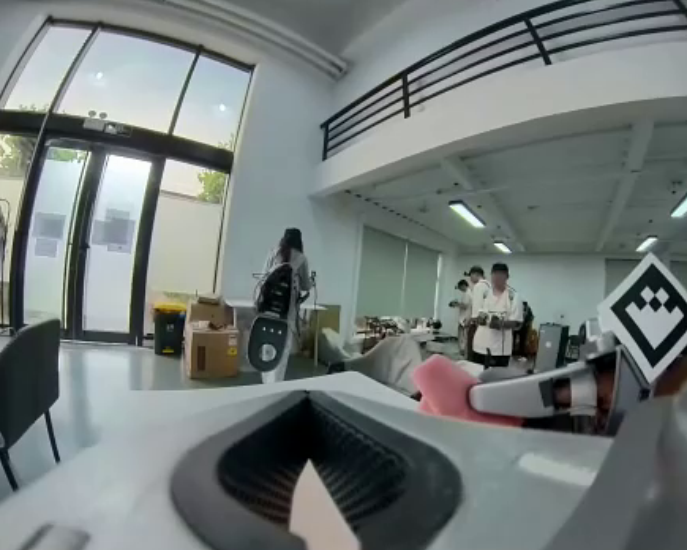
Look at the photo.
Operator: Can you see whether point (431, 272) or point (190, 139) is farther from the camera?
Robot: Point (431, 272).
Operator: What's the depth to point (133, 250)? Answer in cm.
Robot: 204 cm.
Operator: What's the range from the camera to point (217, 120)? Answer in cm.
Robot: 254 cm.
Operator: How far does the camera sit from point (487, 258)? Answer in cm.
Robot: 547 cm.
